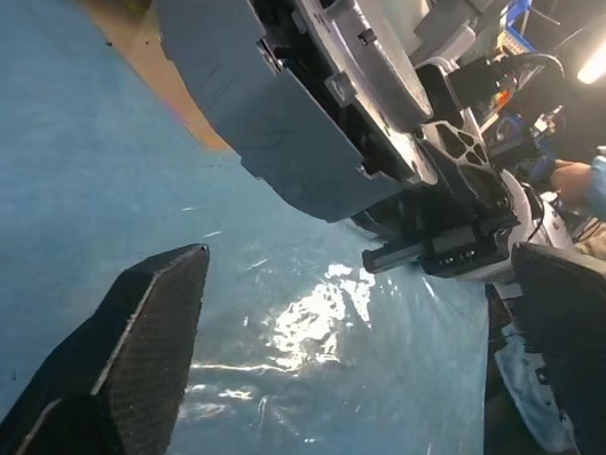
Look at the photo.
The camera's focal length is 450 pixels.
Would you say the surface at (343, 385) is behind the surface at (166, 166), depth-wise, from the camera's view? (yes/no)
No
Give me the depth of the surface at (71, 232). (Unit: mm)
Roughly 238 mm
Depth to the surface at (390, 338), please. (Unit: mm)
Roughly 408 mm
Is it the surface at (0, 210) or the surface at (218, 123) that's closer to the camera?
The surface at (218, 123)
What distance is the surface at (75, 178) from the camera at? (Unit: mm)
Roughly 274 mm
What's the 3D distance the surface at (0, 210) to the surface at (218, 123)? (Unit: mm)
Roughly 170 mm
